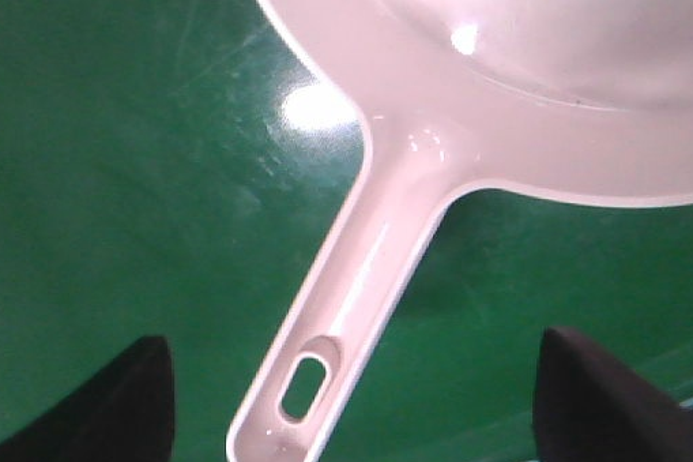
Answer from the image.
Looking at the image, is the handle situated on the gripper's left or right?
right
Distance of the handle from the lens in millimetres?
206 mm
